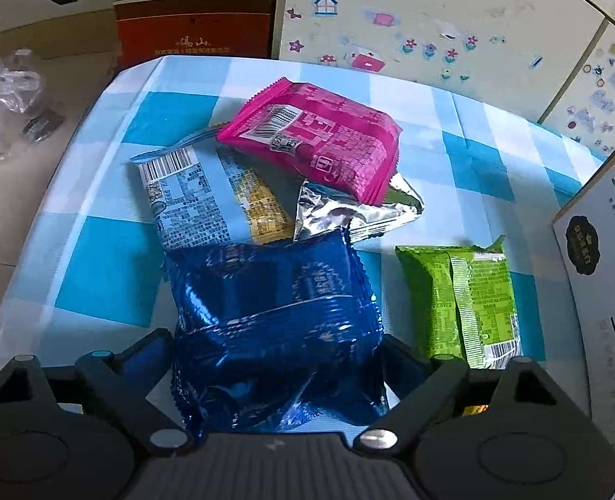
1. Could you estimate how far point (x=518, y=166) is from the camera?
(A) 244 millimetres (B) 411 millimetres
(A) 244 millimetres
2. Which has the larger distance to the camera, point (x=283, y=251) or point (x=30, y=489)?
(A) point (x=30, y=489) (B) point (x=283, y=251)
(B) point (x=283, y=251)
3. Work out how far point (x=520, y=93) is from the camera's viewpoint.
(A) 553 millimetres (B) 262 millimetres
(B) 262 millimetres
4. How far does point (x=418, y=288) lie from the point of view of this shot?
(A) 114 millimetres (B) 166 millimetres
(B) 166 millimetres
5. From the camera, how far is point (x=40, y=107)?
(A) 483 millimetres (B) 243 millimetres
(A) 483 millimetres
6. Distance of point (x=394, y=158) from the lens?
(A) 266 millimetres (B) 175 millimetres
(B) 175 millimetres
